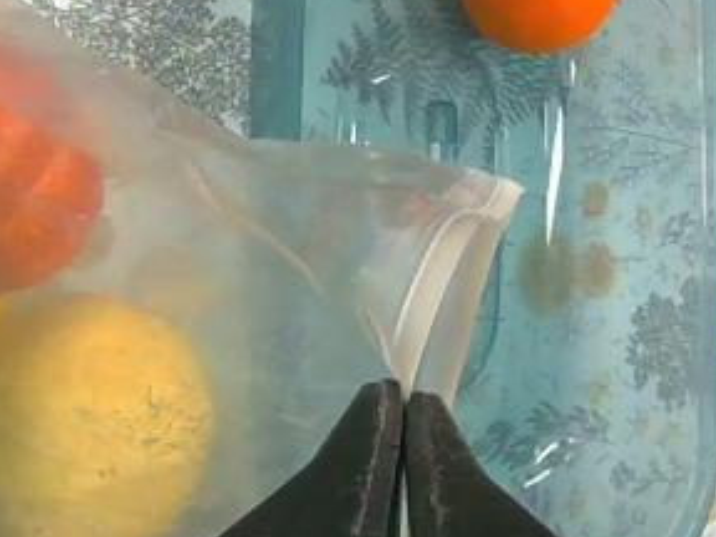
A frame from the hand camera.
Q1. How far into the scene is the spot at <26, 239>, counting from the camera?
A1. 25.7 centimeters.

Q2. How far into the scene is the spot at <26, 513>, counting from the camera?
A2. 24.7 centimeters.

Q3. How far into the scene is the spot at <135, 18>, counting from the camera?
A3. 37.6 centimeters.

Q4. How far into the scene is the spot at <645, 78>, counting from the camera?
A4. 55.6 centimeters.

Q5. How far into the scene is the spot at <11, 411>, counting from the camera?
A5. 24.9 centimeters.

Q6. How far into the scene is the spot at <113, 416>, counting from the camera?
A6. 25.8 centimeters.

